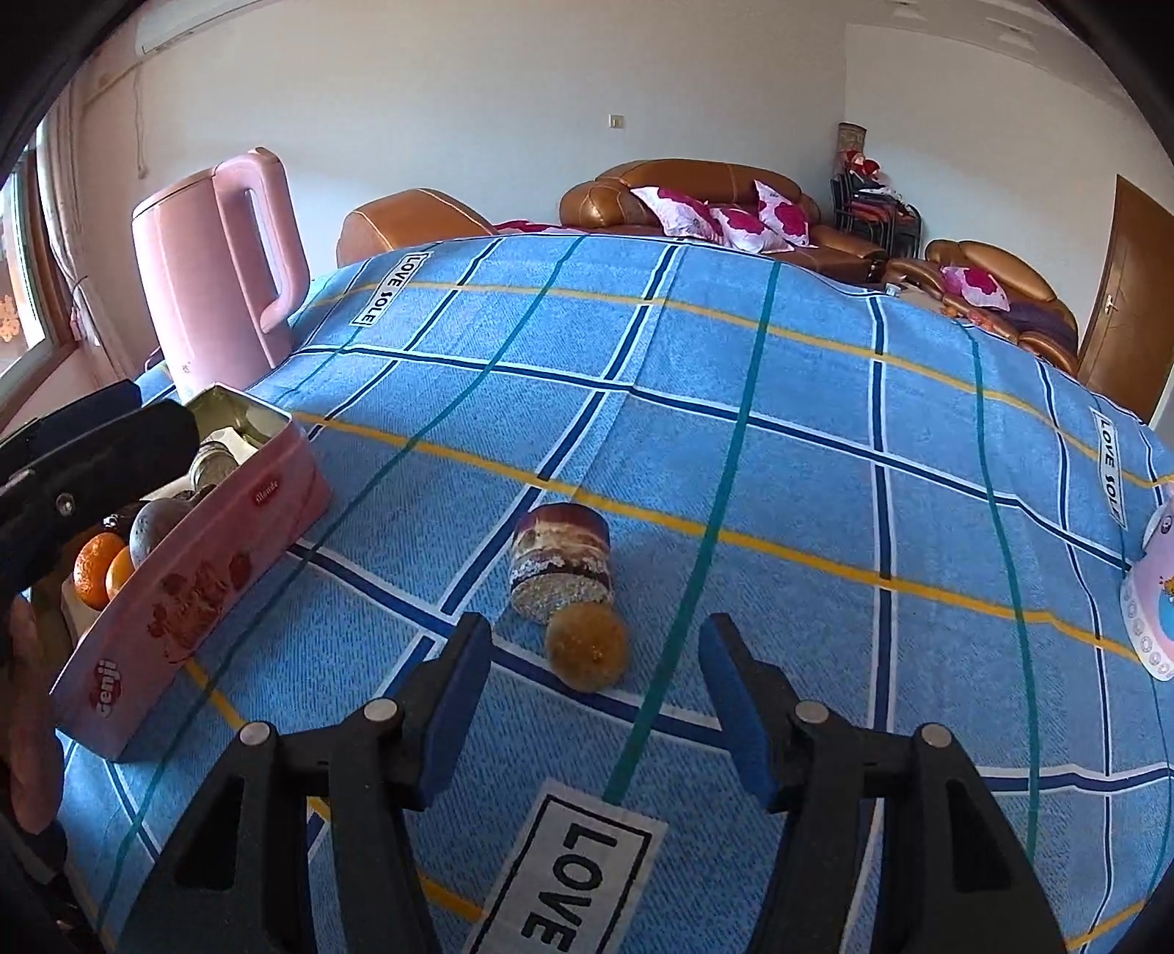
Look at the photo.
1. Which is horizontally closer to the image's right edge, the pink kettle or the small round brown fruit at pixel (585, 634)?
the small round brown fruit
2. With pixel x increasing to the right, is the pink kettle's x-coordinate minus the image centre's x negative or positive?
negative
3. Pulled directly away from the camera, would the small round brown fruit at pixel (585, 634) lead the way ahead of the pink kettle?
no
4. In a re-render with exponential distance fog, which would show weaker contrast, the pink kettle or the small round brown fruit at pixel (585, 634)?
the pink kettle
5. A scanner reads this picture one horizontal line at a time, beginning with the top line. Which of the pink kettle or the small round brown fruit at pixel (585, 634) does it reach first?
the pink kettle
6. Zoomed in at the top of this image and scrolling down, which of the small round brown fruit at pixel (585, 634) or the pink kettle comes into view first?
the pink kettle
